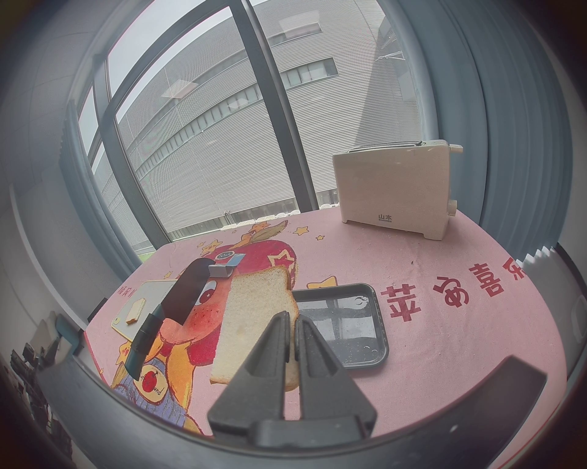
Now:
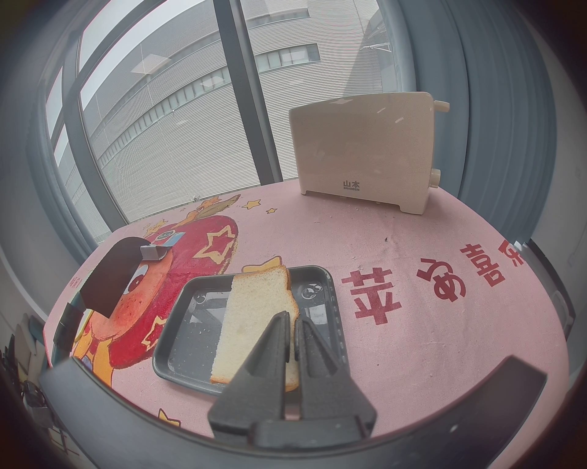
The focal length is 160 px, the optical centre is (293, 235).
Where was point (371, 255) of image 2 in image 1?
[400, 274]
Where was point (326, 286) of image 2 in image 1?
[372, 298]
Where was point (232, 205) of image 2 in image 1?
[283, 231]
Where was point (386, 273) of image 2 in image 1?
[411, 288]
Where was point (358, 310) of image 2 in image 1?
[392, 312]
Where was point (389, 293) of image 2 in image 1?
[413, 301]
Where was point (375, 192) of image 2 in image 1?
[404, 223]
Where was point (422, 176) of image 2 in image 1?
[440, 209]
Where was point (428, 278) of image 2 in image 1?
[441, 291]
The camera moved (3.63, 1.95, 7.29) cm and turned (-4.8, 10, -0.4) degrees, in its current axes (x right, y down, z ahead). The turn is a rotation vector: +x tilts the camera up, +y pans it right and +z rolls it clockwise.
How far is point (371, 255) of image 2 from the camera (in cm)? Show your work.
In image 1: (400, 274)
Lens distortion: too large to triangulate
Depth: about 15.8 cm
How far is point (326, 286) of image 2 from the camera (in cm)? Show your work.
In image 1: (372, 298)
Lens distortion: too large to triangulate
Depth: about 12.9 cm
